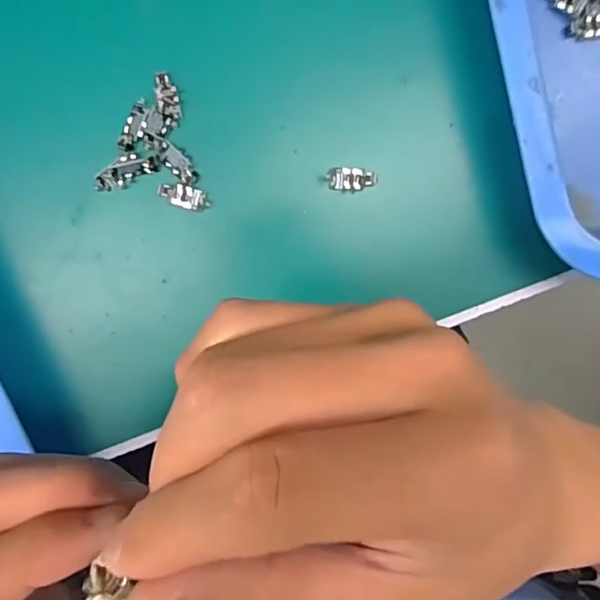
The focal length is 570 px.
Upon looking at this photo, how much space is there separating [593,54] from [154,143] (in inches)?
9.02

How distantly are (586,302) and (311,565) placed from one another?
3.495 feet

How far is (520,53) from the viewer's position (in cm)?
25.7

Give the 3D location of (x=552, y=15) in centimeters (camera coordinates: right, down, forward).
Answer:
(12.9, -14.5, 28.8)

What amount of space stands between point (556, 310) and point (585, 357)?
0.105 metres

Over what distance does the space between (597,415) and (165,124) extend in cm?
105.2

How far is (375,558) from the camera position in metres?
0.134

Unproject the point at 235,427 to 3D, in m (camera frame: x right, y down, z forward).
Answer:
(-0.013, 0.026, 0.114)

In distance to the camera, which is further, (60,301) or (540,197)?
(60,301)

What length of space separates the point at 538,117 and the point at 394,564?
0.214 metres

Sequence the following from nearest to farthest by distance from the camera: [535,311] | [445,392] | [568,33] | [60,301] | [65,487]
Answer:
1. [445,392]
2. [65,487]
3. [568,33]
4. [60,301]
5. [535,311]

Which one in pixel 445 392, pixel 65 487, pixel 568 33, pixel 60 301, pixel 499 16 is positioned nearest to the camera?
pixel 445 392

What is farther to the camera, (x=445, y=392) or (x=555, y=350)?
(x=555, y=350)

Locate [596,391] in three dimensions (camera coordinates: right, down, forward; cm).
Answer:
(56.2, 17.4, 107.2)

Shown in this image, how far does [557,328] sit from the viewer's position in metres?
1.069

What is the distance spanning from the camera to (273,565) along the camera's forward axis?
0.410 ft

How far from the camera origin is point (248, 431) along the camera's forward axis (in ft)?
0.374

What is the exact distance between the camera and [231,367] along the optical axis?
116 millimetres

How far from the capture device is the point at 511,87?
0.853 ft

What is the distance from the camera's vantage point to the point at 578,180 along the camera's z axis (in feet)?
0.989

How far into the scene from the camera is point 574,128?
0.298m

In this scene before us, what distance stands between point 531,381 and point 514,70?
3.037ft

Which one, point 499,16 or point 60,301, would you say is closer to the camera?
point 499,16
